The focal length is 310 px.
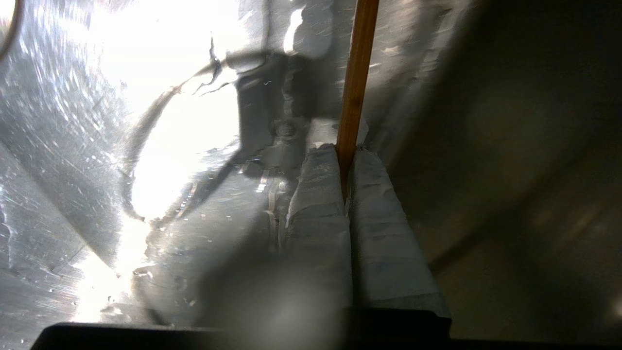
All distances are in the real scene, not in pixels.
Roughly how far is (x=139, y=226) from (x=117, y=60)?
0.318 ft

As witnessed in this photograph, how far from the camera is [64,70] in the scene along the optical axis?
0.143 meters

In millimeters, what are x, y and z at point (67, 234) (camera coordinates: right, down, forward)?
(-142, 33, 180)

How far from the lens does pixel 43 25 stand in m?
0.133

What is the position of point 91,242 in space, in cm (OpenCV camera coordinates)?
(-13.2, 3.9, 18.6)

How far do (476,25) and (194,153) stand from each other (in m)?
0.158

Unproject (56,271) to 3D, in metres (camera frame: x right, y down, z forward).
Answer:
(-0.156, 0.058, 0.189)

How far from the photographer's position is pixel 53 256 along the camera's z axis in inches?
7.25

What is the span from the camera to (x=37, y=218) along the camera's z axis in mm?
173

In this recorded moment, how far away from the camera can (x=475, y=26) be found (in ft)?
0.468

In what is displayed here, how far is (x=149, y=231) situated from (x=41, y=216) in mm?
56

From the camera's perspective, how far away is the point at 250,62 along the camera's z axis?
0.156 m

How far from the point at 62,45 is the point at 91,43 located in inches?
0.47

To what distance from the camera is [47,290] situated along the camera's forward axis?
7.65 inches

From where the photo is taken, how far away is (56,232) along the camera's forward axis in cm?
17.8

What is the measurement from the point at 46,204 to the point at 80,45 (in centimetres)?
9.2

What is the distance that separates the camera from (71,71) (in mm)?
143

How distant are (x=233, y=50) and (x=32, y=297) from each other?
0.200 m
